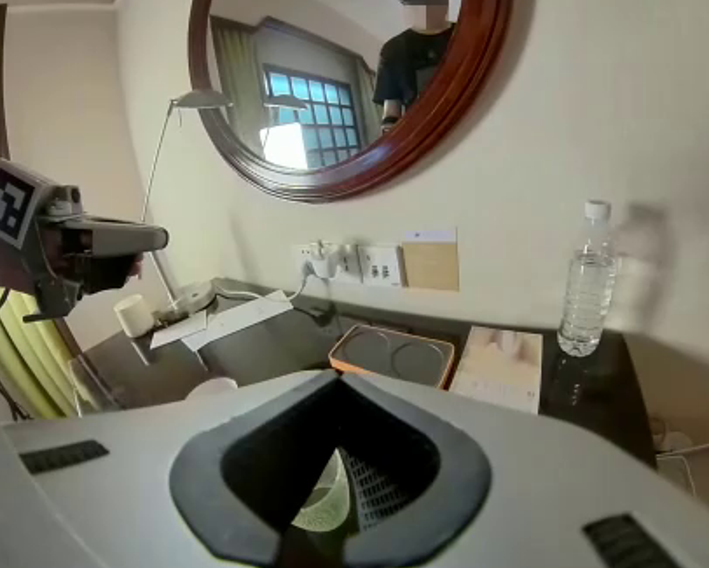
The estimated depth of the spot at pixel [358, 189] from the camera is 449 millimetres.
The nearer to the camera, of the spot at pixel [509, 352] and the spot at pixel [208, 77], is the spot at pixel [509, 352].
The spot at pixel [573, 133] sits 262 millimetres from the camera.
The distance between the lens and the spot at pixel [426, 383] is 354 millimetres.
